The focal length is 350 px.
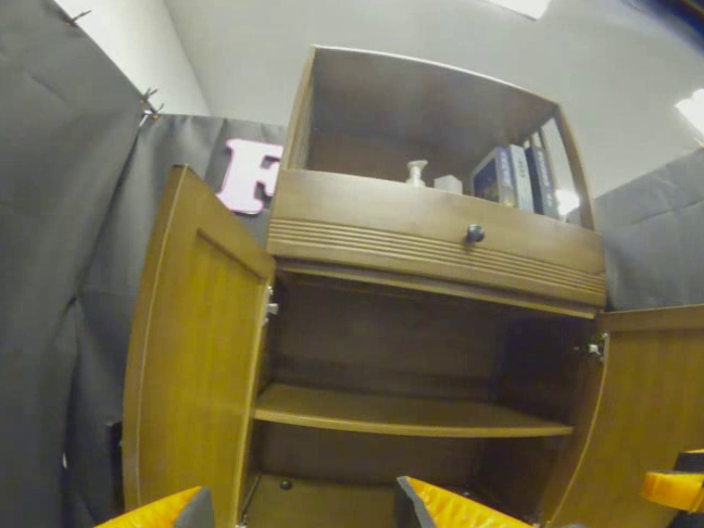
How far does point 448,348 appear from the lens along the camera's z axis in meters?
0.834

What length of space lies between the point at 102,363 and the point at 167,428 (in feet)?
2.705

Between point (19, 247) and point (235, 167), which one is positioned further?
point (235, 167)

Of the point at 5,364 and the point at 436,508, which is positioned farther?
the point at 5,364

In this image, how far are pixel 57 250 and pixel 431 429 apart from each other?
100.4 cm

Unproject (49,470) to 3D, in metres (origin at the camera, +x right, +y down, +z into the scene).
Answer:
(-0.790, 0.592, 0.484)

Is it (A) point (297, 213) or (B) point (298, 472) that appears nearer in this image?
(A) point (297, 213)

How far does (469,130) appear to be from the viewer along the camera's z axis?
34.97 inches

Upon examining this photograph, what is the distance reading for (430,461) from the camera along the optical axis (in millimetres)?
758

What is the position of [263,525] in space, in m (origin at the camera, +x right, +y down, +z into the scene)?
(-0.137, 0.506, 0.421)

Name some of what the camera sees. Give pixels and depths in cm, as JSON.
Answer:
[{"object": "brown wooden shoe cabinet", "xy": [431, 235], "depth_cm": 49.3}, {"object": "small bottle", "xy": [414, 172], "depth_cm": 81.8}]

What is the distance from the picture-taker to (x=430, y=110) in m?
0.838

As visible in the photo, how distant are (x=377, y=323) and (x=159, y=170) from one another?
3.078ft

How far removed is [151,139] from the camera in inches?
42.31

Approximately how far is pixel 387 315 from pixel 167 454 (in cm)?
66.8

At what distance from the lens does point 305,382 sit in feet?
2.431

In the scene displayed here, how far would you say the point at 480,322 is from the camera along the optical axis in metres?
0.870

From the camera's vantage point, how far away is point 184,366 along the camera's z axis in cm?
22.4
